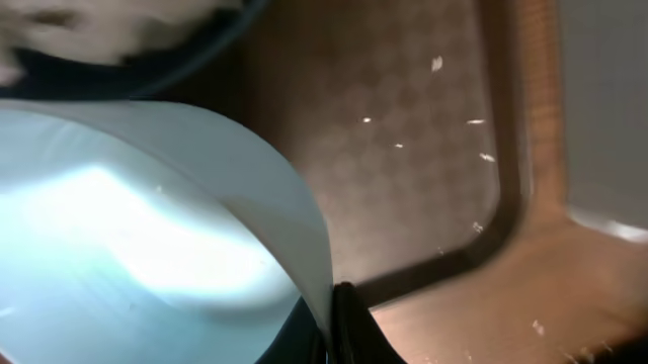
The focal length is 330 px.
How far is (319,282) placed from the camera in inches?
3.11

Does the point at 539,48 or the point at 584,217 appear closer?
the point at 539,48

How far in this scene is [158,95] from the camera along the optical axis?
159 millimetres

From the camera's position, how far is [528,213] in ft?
0.67

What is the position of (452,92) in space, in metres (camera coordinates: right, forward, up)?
(0.071, 0.185, 0.051)

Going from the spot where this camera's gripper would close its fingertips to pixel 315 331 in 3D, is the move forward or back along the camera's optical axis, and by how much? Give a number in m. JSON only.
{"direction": "back", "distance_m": 0.029}

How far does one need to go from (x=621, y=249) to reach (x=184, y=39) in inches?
12.48

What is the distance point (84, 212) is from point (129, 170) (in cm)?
2.1

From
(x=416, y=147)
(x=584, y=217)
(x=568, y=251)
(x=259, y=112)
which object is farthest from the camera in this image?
(x=568, y=251)

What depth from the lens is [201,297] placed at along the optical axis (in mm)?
136

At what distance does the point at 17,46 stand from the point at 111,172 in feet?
0.16

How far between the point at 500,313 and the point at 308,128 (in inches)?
7.73

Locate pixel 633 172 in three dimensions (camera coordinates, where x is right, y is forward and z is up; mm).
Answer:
(163, 173, 5)

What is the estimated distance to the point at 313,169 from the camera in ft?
0.60

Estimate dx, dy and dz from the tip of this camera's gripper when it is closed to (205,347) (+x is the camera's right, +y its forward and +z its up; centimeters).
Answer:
(-4.6, 3.2, -3.0)

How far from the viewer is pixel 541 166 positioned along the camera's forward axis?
20.9 centimetres

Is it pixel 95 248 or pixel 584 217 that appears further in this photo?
pixel 584 217

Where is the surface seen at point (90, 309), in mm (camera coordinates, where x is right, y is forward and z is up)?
(-85, 117, -46)

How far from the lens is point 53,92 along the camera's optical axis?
0.11 m

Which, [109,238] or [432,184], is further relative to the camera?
[432,184]

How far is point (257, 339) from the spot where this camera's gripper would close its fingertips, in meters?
0.05

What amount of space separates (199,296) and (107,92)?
86 millimetres

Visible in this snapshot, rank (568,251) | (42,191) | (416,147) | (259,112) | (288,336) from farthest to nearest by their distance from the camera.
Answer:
(568,251), (416,147), (259,112), (42,191), (288,336)

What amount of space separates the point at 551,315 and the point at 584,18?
20.8 cm

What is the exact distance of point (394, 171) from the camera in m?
0.19

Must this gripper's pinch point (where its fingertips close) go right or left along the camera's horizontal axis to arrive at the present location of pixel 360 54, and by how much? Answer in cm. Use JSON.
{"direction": "right", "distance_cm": 1.9}

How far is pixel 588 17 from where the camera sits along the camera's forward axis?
168 mm
